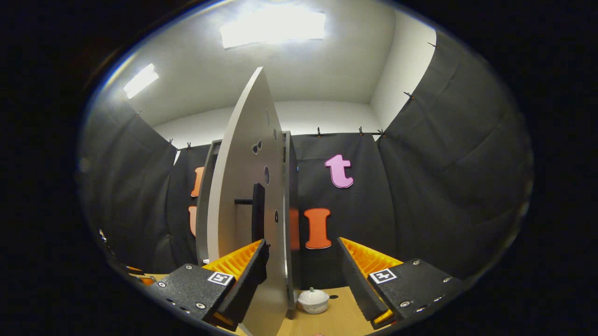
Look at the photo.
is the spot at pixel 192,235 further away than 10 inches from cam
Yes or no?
yes
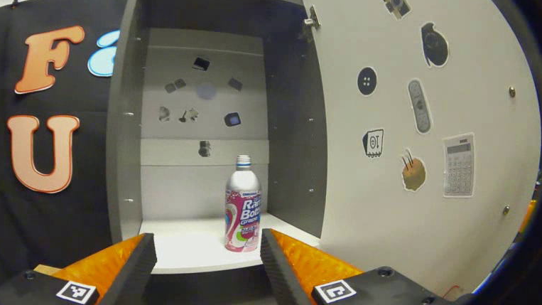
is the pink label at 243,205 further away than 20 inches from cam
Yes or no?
no
